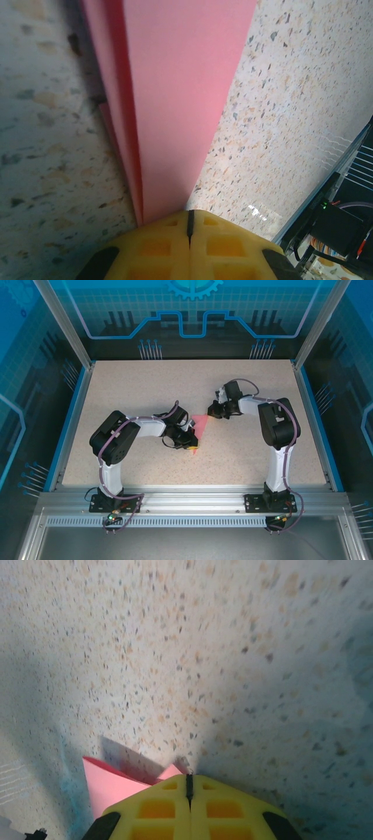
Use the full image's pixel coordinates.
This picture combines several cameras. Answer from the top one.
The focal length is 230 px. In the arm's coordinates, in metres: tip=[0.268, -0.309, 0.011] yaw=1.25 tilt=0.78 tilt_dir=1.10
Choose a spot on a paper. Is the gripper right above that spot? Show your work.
Paper: at (175, 105)
Spot straight below the gripper: (184, 218)
Gap right in the picture ≈ -0.007 m
Gap up in the picture ≈ 0.056 m
Picture right, in the arm's axes = (cos(yaw), sin(yaw)) = (cos(1.25), sin(1.25)) = (0.315, 0.949)
Picture up, in the arm's axes = (-sin(yaw), cos(yaw)) = (-0.949, 0.315)
Move = gap right × picture right + gap up × picture up = -0.007 × (0.315, 0.949) + 0.056 × (-0.949, 0.315) = (-0.055, 0.011) m
Target = tip + move = (0.268, -0.309) + (-0.055, 0.011) = (0.213, -0.298) m
Distance to move = √((-0.055)² + 0.011²) = 0.056 m
Lined up (within 0.02 m)? 0.056 ≥ 0.02, so no
